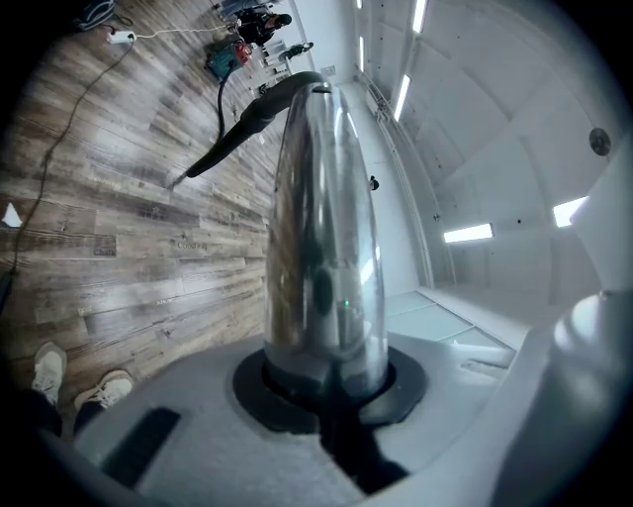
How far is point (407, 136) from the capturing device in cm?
280.0

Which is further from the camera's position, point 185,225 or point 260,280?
point 260,280

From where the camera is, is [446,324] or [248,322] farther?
[446,324]

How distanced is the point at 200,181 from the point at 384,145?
4.954 m

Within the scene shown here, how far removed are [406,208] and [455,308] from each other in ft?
9.239

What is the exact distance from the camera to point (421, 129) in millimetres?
2854

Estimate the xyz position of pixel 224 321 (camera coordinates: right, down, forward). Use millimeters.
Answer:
(-623, 447, 813)

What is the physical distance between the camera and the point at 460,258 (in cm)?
281.5

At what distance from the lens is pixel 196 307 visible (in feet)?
2.148

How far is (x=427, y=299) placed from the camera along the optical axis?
2733 millimetres

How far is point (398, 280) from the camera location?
3732 mm

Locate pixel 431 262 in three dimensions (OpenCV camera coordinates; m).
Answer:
(2.905, 0.299, 3.444)

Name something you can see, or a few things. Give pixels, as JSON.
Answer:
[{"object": "hose", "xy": [231, 133]}, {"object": "tube", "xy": [322, 248]}]

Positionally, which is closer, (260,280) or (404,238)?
(260,280)

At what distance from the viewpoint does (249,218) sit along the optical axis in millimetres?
1364

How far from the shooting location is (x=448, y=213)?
314.8 cm

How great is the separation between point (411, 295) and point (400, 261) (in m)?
0.947

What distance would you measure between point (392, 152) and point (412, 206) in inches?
65.81
